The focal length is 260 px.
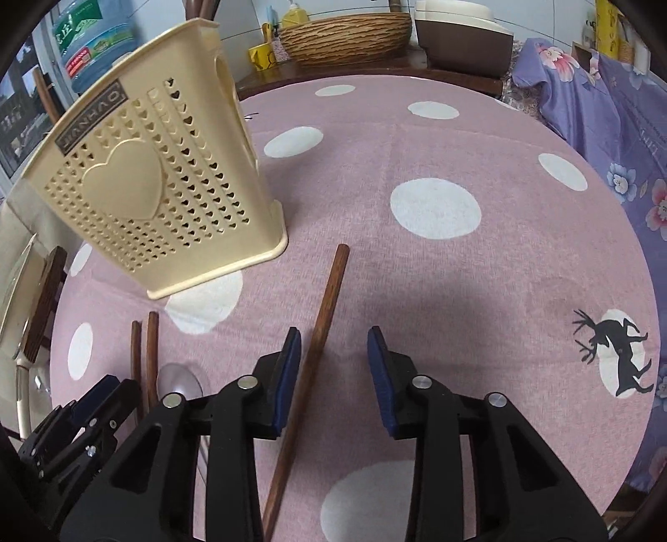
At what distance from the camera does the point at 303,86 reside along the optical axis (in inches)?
16.52

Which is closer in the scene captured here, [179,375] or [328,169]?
[179,375]

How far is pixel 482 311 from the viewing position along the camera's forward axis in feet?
0.422

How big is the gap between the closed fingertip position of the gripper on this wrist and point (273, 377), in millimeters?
52

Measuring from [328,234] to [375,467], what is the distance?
0.148 metres

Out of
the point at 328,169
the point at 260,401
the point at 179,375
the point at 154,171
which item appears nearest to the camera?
the point at 260,401

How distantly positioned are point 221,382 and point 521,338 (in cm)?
17.7

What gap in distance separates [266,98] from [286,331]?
18.85 inches

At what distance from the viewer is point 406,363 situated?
0.085 meters

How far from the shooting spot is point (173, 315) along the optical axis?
0.164 m

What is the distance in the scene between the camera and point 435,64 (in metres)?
0.410

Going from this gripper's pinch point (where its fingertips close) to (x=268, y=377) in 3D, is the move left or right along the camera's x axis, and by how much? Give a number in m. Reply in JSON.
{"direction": "left", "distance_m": 0.024}

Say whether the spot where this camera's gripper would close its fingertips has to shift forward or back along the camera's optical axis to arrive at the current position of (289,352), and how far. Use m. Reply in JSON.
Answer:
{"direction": "back", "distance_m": 0.029}

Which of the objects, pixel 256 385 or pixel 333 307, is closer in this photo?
pixel 256 385

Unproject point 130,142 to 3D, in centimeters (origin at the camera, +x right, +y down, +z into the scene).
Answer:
(-9.5, -5.9, 8.0)

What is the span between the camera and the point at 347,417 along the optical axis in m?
0.112

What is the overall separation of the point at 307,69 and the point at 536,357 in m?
0.743

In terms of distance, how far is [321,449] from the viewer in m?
0.104

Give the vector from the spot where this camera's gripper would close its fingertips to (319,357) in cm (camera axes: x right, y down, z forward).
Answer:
(-0.9, 1.1, 0.3)

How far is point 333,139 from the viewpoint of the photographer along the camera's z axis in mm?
258

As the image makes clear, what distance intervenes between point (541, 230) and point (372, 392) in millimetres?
171

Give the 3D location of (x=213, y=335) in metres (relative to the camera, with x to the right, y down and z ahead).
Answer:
(-0.078, 0.043, 0.150)

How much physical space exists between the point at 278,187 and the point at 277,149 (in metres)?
0.079

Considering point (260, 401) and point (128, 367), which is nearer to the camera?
point (260, 401)

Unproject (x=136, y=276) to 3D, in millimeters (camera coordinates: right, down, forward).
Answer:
(-152, 5, 154)

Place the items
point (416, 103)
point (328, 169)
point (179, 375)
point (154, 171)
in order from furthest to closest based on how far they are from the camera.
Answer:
point (416, 103)
point (328, 169)
point (179, 375)
point (154, 171)

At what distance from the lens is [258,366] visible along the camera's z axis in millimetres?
89
